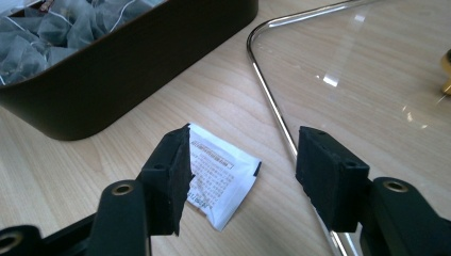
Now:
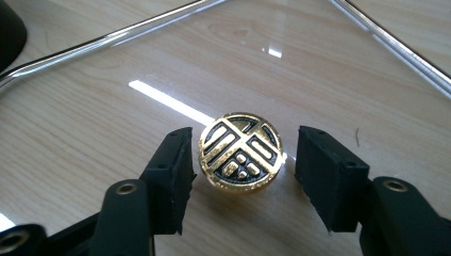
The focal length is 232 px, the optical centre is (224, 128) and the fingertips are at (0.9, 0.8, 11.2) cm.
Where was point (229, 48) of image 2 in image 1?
[417, 23]
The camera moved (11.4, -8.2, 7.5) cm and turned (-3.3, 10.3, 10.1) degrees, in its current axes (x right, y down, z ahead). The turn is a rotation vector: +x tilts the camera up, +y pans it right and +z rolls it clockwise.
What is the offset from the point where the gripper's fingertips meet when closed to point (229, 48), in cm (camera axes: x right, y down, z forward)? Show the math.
Match in image 1: (417, 23)
Lens distortion: small
With the camera's turn undone = (417, 23) rotated by (3.3, -10.3, -10.1) degrees = (340, -7)
Parallax in x = 340 - 229 = 111 px
Pixels from centre = 340 - 224 = 116 px
Depth = (focal length * move right - pixels from centre * move ahead) / parallax = (232 * 11.4 - 116 * 7.5) / 111 = (2644.8 - 870) / 111 = 1774.8 / 111 = 16.0 cm
Right of the camera = (x - centre x) * depth / focal length = (229 - 224) * 16.0 / 232 = 0.3 cm
Down from the camera = (y - centre y) * depth / focal length = (48 - 128) * 16.0 / 232 = -5.5 cm
Offset = (right, down, depth) - fingertips = (0.3, -5.5, 16.0) - (0.9, 0.8, 11.2) = (-0.6, -6.3, 4.8) cm
Between the fingers? no
